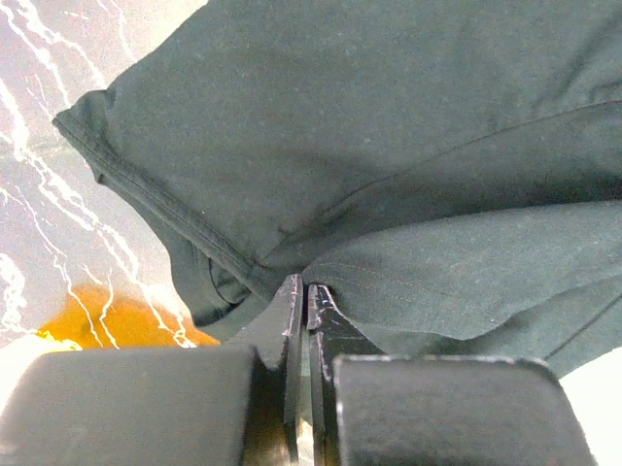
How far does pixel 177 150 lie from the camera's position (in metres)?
0.22

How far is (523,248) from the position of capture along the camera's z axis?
7.79 inches

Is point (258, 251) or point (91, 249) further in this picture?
point (91, 249)

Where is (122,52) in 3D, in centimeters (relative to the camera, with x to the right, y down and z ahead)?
(-10.8, -10.4, 21.3)

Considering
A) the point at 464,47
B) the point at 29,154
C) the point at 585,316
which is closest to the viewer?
the point at 464,47

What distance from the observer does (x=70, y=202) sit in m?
0.25

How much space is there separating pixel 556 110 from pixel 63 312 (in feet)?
1.13

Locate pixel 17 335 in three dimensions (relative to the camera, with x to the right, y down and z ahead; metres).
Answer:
(-0.237, 0.079, 0.301)

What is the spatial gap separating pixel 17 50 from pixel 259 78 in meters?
0.15

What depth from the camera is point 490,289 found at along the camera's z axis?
0.678 feet

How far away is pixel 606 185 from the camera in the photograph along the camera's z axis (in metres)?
0.19

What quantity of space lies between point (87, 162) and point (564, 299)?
11.18 inches

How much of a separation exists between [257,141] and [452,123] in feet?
0.34

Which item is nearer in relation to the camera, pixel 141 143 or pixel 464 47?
pixel 464 47

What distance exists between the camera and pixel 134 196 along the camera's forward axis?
0.22m

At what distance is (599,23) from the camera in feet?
0.56

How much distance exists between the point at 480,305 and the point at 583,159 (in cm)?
9.0

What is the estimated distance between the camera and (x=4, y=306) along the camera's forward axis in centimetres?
29.3

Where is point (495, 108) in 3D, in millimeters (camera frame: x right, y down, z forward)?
(91, -64, 187)

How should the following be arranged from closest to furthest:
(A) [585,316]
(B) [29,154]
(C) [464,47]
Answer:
(C) [464,47] → (A) [585,316] → (B) [29,154]

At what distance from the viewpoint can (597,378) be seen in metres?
0.23

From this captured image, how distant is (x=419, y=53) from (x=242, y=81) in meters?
0.09

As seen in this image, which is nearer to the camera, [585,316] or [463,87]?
[463,87]
